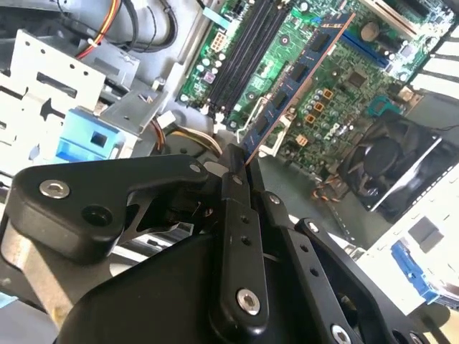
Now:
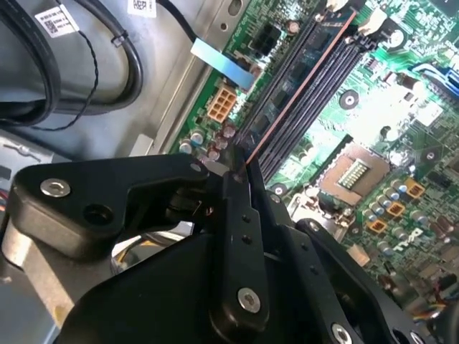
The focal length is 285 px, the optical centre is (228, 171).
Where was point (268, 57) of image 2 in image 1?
[241, 17]
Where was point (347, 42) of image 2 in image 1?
[278, 8]
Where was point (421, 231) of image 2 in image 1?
[338, 125]
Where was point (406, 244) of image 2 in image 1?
[331, 134]
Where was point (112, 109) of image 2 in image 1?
[161, 48]
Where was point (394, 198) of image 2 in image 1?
[316, 98]
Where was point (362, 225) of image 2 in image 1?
[302, 120]
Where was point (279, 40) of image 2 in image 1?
[245, 8]
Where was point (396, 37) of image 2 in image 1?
[304, 5]
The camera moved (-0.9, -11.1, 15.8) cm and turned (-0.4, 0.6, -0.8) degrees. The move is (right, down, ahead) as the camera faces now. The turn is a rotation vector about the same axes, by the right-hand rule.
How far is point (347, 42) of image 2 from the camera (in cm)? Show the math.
Same point in image 1: (278, 8)
Lens distortion: small
Without the rotation = (278, 8) rotated by (0.4, -0.6, 0.8) degrees = (277, 6)
Disparity in x = 277 − 347 = -70 px
Pixels from centre = 277 − 228 = 49 px
Depth = (focal length × move right − pixels from centre × move ahead) ÷ disparity = (285 × (-0.9) − 49 × 15.8) ÷ (-70) = (-256.5 − 774.2) ÷ (-70) = -1030.7 ÷ (-70) = 14.7 cm
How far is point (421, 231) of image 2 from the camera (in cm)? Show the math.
Same point in image 1: (338, 125)
Lens distortion: small
Without the rotation = (338, 125) rotated by (0.4, -0.6, 0.8) degrees = (335, 125)
Disparity in y = 125 − 231 = -106 px
Pixels from centre = 125 − 171 = -46 px
Depth = (focal length × move down − pixels from centre × move ahead) ÷ disparity = (285 × (-11.1) − (-46) × 15.8) ÷ (-106) = (-3163.5 − (-726.8)) ÷ (-106) = -2436.7 ÷ (-106) = 23.0 cm
